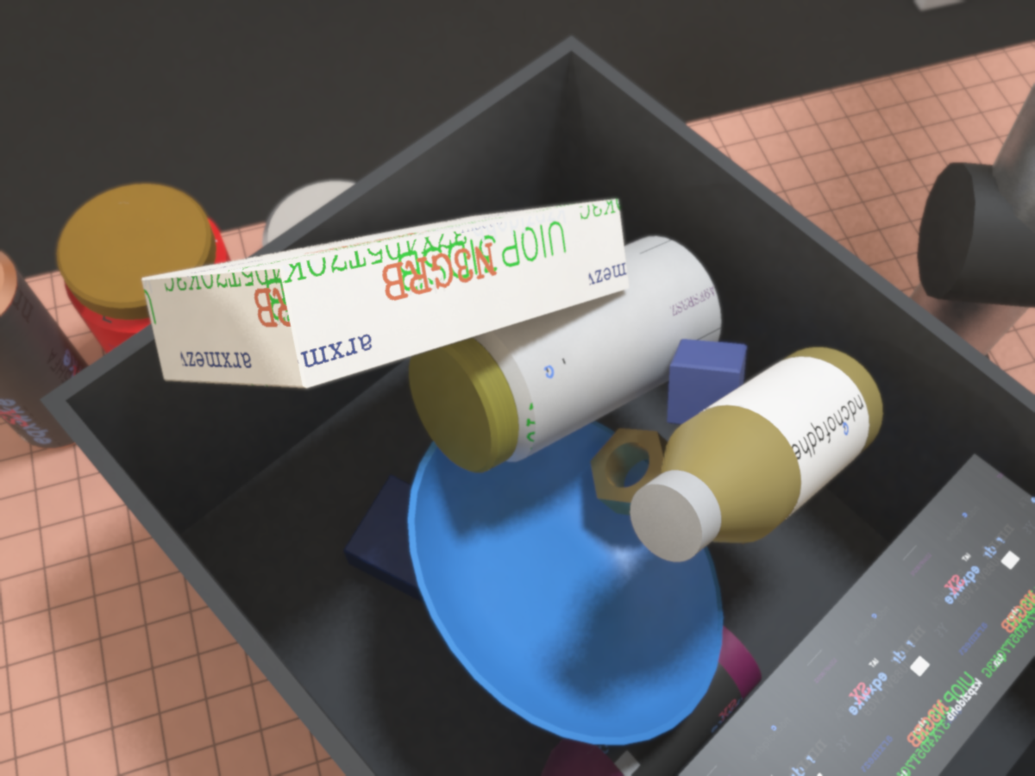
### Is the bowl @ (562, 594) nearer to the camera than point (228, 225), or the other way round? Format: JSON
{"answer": "bowl @ (562, 594)"}

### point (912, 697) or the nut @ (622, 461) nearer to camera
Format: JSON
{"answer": "point (912, 697)"}

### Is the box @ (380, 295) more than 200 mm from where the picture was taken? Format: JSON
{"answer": true}

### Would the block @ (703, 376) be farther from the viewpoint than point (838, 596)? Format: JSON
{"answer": false}

